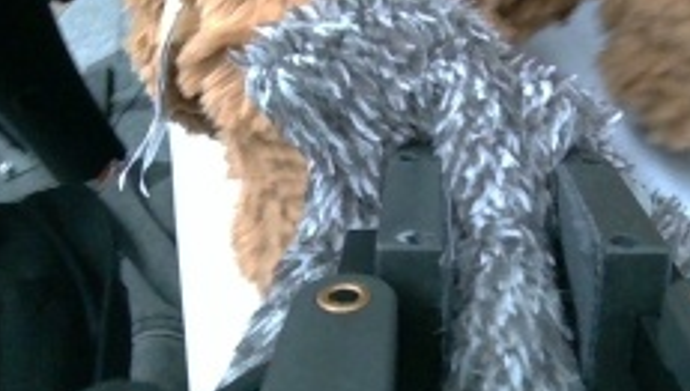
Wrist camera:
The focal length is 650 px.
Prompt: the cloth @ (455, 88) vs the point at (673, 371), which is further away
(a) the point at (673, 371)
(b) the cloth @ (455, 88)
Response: (b)

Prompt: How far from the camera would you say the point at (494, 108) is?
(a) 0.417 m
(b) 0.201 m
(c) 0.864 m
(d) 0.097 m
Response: (d)

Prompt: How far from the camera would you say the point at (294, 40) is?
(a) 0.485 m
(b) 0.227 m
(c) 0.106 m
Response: (c)

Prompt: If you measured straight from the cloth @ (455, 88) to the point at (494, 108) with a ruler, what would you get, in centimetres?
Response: 0.7 cm

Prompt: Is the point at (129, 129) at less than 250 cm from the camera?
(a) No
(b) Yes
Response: (b)

